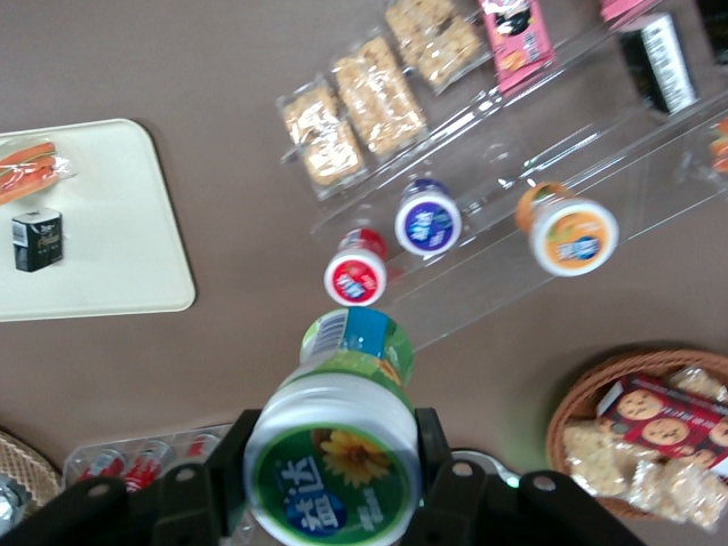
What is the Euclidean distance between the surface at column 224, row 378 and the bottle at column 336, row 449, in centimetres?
61.6 centimetres

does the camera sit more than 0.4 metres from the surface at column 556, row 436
Yes

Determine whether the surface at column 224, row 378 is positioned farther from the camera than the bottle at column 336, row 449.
Yes

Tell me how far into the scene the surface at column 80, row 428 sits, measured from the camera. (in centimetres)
76.9 centimetres

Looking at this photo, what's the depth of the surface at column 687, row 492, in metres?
0.553 metres

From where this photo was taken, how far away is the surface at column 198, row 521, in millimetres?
82 millimetres

